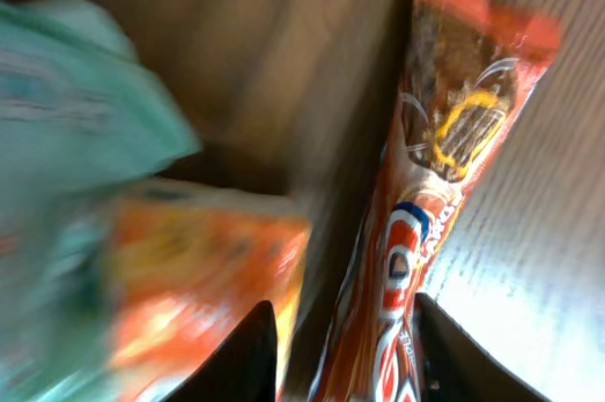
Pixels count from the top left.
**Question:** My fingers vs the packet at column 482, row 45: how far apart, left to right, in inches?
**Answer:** 1.8 right

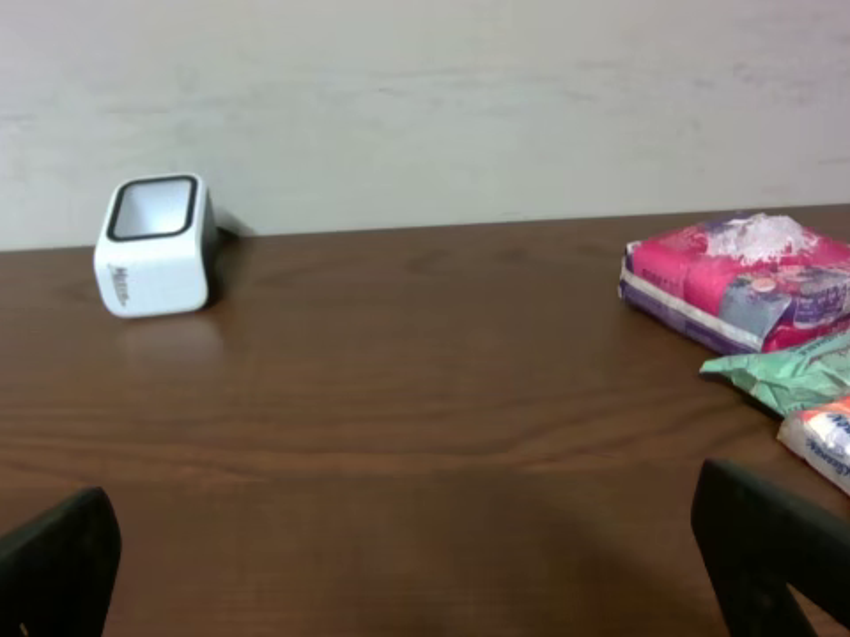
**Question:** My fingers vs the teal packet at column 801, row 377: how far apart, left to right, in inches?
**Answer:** 9.1 right

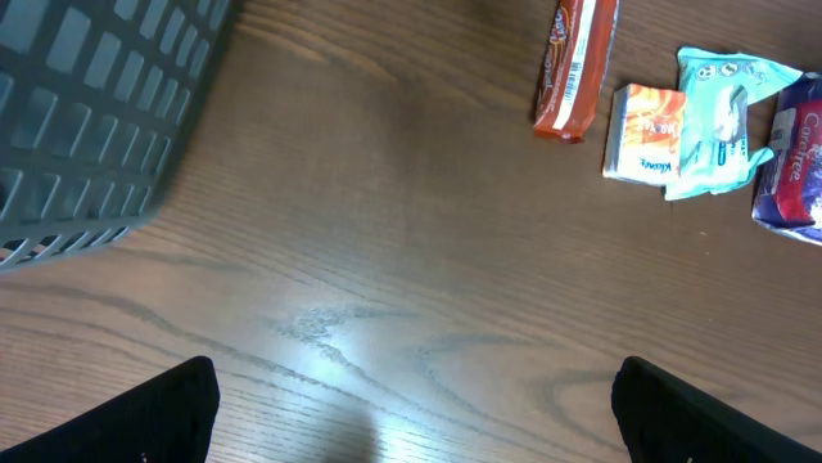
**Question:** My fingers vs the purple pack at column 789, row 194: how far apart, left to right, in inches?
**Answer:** 11.6 right

